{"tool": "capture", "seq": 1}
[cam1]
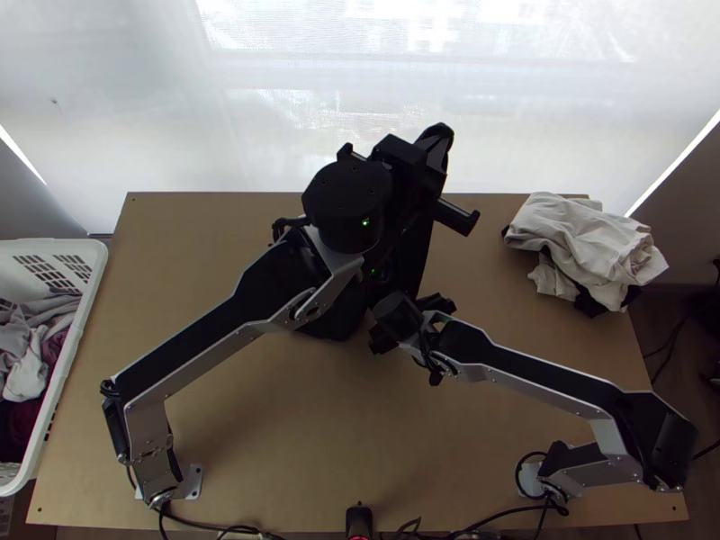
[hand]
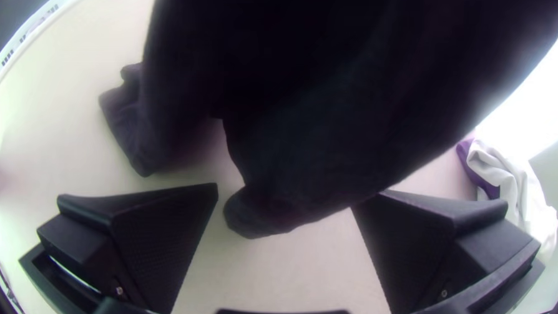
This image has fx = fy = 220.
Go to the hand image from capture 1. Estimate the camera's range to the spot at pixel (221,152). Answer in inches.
8.2 inches
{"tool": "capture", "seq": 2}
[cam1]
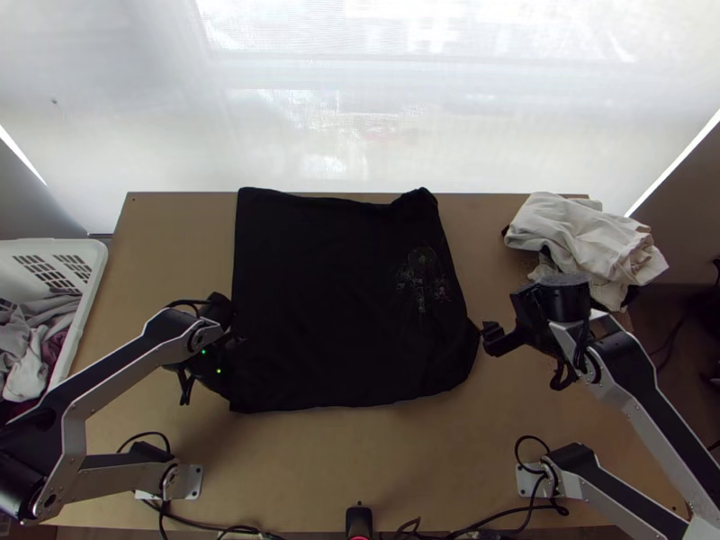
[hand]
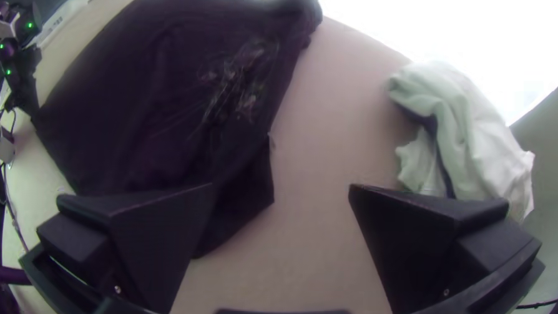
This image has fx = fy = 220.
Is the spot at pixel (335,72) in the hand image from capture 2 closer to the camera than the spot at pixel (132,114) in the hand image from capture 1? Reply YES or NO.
NO
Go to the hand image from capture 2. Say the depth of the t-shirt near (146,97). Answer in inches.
10.6 inches
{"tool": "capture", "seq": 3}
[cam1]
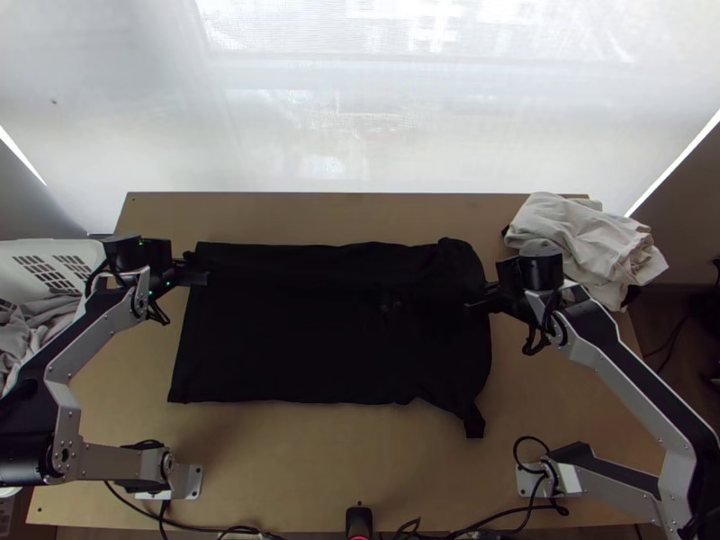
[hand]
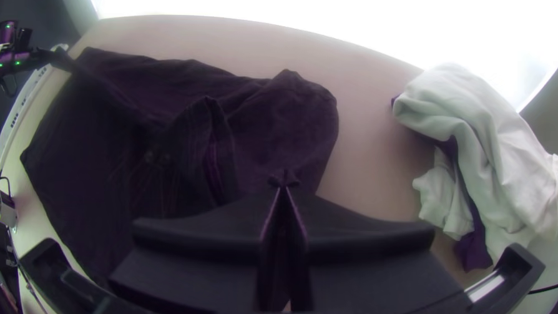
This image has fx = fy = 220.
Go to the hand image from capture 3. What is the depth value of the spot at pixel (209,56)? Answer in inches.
12.9 inches
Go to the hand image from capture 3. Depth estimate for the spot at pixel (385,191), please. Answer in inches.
9.3 inches
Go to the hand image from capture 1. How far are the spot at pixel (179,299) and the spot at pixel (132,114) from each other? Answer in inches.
7.2 inches
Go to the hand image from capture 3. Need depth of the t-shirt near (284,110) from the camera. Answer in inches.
9.7 inches
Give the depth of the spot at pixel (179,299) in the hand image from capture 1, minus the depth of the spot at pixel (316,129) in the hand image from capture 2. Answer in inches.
-5.4 inches
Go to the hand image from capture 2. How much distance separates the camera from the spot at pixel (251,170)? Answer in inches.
9.2 inches
